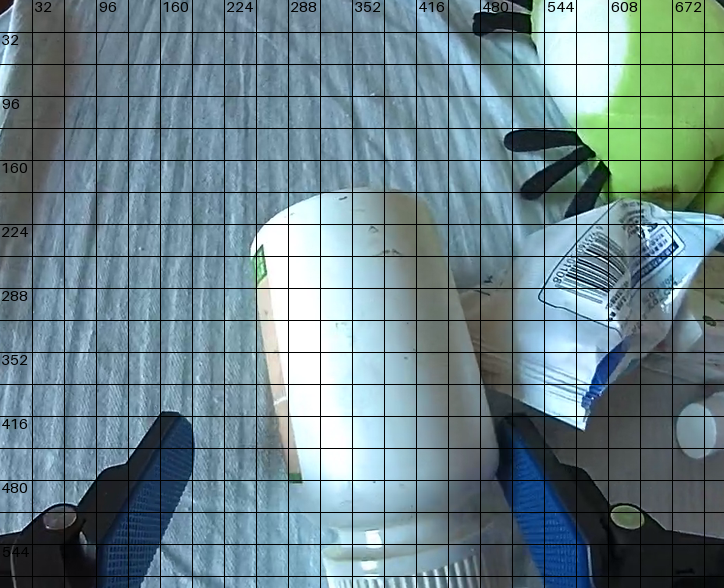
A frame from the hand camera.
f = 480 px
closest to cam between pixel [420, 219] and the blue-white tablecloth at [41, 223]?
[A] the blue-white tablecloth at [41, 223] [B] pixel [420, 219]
[B] pixel [420, 219]
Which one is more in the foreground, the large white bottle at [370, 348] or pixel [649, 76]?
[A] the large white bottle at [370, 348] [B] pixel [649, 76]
[A] the large white bottle at [370, 348]
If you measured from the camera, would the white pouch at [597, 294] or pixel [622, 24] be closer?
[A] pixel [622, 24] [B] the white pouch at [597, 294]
[B] the white pouch at [597, 294]
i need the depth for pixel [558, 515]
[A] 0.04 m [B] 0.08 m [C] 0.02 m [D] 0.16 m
[B] 0.08 m
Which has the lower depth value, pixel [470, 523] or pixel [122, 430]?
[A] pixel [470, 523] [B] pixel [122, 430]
[A] pixel [470, 523]
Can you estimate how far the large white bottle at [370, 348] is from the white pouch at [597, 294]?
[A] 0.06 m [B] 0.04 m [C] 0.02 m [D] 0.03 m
[A] 0.06 m
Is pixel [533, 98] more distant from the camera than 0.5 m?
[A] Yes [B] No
[B] No
